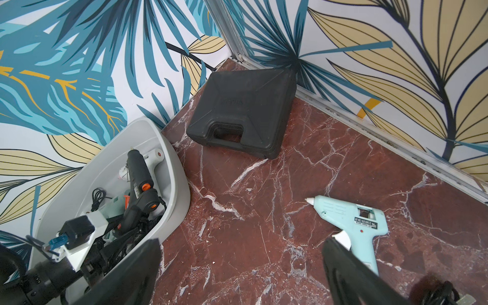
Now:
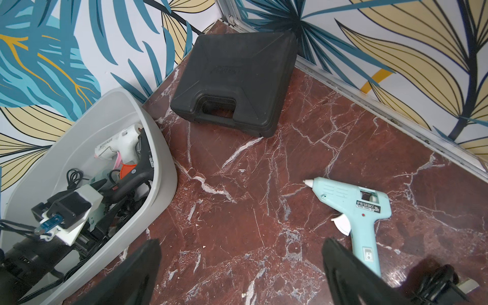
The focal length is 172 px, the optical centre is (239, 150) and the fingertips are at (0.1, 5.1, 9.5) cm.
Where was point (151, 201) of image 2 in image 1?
[167, 217]
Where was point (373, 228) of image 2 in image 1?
[372, 244]
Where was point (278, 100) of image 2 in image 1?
[280, 126]
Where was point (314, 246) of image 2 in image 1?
[317, 263]
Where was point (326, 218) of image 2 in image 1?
[328, 235]
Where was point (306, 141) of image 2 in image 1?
[307, 163]
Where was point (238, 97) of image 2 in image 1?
[245, 124]
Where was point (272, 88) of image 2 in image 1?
[274, 116]
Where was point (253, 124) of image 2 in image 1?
[258, 147]
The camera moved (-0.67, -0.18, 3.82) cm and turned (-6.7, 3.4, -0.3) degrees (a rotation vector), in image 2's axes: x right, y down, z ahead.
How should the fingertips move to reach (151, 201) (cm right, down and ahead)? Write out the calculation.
Match in image 1: (167, 217)
Lens distortion: small
Corrected for the turn = (167, 217) rotated by (6.7, -3.4, 0.3) degrees = (157, 196)
Parallax in x = 157 - 151 = 6 px, too small to triangulate
Estimated depth: about 29.2 cm
Right of the camera: about -15.1 cm
Down from the camera: about 8.2 cm
From the fingertips = (right, down, depth) - fingertips = (-15.1, 8.2, 29.2) - (0.1, 5.1, 9.5) = (-15.2, 3.1, 19.7) cm
Would closing now pinch that exact spot? no
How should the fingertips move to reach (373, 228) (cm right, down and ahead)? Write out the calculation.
Match in image 1: (372, 244)
Lens distortion: small
Corrected for the turn = (372, 244) rotated by (6.7, -3.4, 0.3) degrees = (350, 217)
Parallax in x = 350 - 373 = -23 px
Pixels from centre = 350 - 239 = 111 px
Depth = (focal length * move right - pixels from centre * move ahead) / parallax = (172 * (-0.67) - 111 * 3.82) / (-23) = (-115.24 - 424.02) / (-23) = -539.26 / (-23) = 23.4 cm
Right of the camera: about 18.3 cm
Down from the camera: about 10.0 cm
From the fingertips = (right, down, depth) - fingertips = (18.3, 10.0, 23.4) - (0.1, 5.1, 9.5) = (18.2, 4.9, 13.9) cm
Would closing now pinch that exact spot? no
